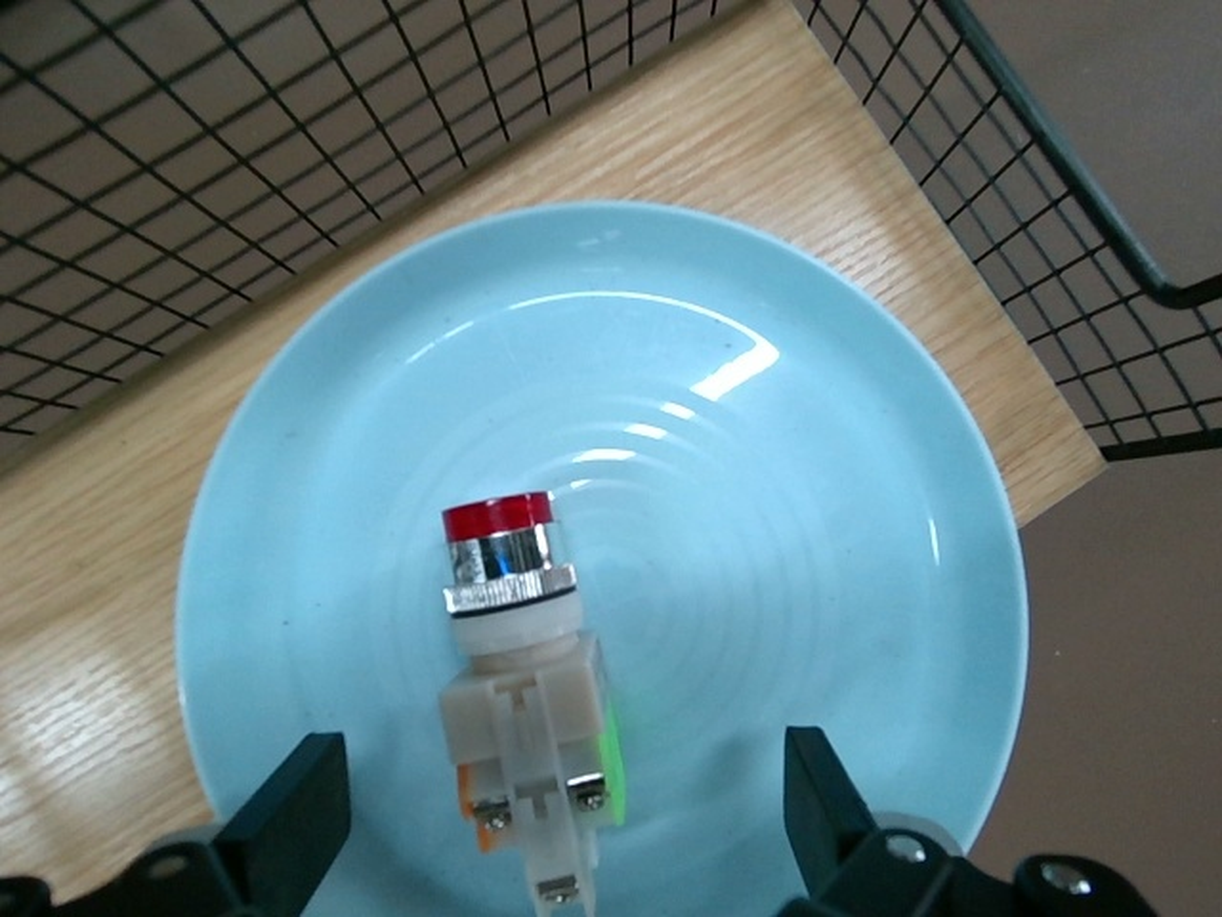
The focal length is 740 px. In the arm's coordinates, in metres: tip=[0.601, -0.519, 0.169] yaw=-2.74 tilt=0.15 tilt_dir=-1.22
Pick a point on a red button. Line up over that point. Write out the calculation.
Red button: pixel (501, 549)
Going straight down, the gripper lands at: (570, 746)
Offset right in the image: about -0.013 m
Offset up in the image: about 0.044 m
Image right, in the arm's axes = (cos(yaw), sin(yaw)) = (cos(-2.74), sin(-2.74)) = (-0.920, -0.391)
Image up, in the arm's axes = (-sin(yaw), cos(yaw)) = (0.391, -0.920)
Move = offset right * image right + offset up * image up = -0.013 * (-0.920, -0.391) + 0.044 * (0.391, -0.920) = (0.029, -0.035) m
New position = tip + move = (0.601, -0.519) + (0.029, -0.035) = (0.630, -0.554) m
Length of the move = sqrt(0.029^2 + (-0.035)^2) = 0.045 m
Lined up before the move (within 0.02 m)? 0.045 >= 0.02, so no
